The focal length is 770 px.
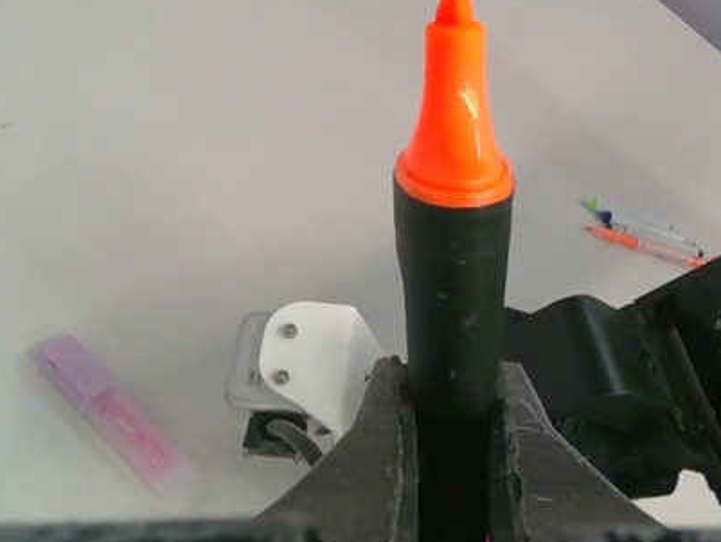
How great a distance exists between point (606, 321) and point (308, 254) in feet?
1.09

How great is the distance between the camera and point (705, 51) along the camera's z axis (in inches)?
31.54

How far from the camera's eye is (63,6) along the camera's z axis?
2.085 feet

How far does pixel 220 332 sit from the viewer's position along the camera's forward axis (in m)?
0.50

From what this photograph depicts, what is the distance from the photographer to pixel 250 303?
51.5cm

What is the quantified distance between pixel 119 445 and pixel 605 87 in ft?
1.77

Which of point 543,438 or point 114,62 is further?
point 114,62

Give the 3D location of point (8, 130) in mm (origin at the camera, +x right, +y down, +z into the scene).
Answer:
(-234, -94, 557)

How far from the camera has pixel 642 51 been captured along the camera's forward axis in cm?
77.4

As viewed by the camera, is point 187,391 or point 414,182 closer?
point 414,182

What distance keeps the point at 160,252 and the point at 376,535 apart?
1.551ft

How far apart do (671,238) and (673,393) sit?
396 mm

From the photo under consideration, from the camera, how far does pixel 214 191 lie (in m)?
0.56

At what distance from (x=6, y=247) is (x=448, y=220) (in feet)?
1.54

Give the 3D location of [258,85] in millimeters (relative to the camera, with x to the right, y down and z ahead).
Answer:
(-78, -146, 629)

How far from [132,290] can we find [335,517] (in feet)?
1.47

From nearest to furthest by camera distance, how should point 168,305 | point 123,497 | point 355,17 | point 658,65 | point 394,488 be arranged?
point 394,488 → point 123,497 → point 168,305 → point 355,17 → point 658,65

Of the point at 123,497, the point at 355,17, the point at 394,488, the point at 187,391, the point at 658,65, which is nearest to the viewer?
the point at 394,488

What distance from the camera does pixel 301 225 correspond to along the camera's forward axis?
1.833 ft

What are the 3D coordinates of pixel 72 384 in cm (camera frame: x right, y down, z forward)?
(-15.6, 6.3, 45.1)

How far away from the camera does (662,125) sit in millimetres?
710

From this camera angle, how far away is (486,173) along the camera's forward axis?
0.308 feet

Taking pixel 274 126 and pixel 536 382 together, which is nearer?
pixel 536 382
